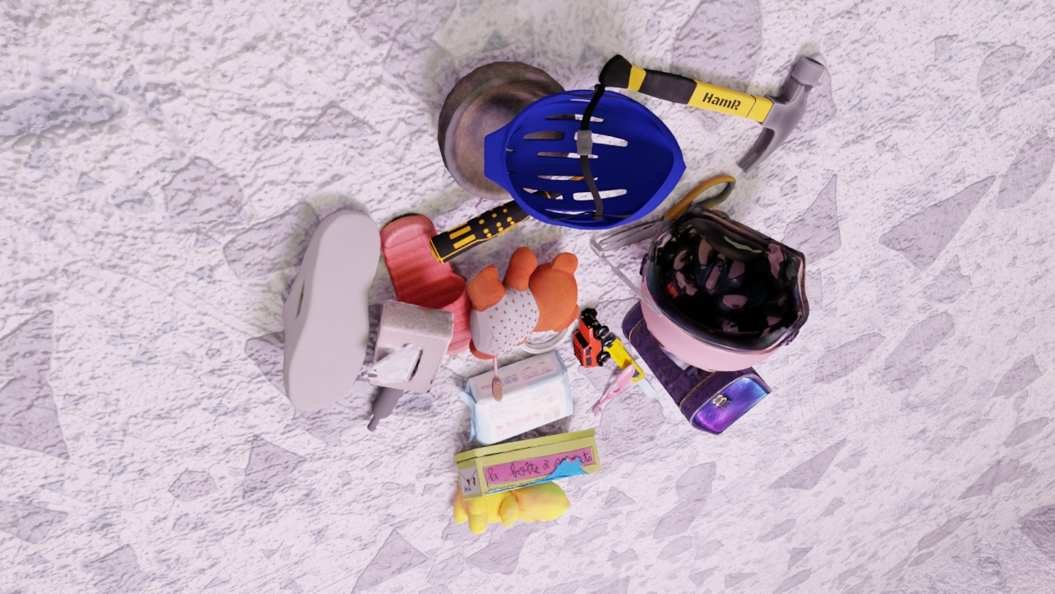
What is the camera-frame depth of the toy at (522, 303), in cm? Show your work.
Edges: (467, 297), (577, 297)
Physical span parallel to the image plane ≈ 15.2 cm
Apparent span = 577 - 467 = 110 px
Focal length ≈ 760 px
Depth = focal length · physical span / apparent span = 760 · 15.2 / 110 = 105.0 cm
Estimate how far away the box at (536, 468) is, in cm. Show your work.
Edges: (458, 476), (596, 447)
Physical span parallel to the image plane ≈ 23.7 cm
Apparent span = √((596 - 458)² + (476 - 447)²) = 141 px
Depth = focal length · physical span / apparent span = 760 · 23.7 / 141 = 127.7 cm
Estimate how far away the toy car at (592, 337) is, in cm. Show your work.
Edges: (589, 307), (589, 368)
Physical span parallel to the image plane ≈ 9.5 cm
Apparent span = 368 - 307 = 61 px
Depth = focal length · physical span / apparent span = 760 · 9.5 / 61 = 118.4 cm
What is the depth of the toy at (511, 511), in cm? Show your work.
Edges: (453, 515), (570, 503)
Physical span parallel to the image plane ≈ 21.1 cm
Apparent span = √((570 - 453)² + (515 - 503)²) = 118 px
Depth = focal length · physical span / apparent span = 760 · 21.1 / 118 = 135.9 cm
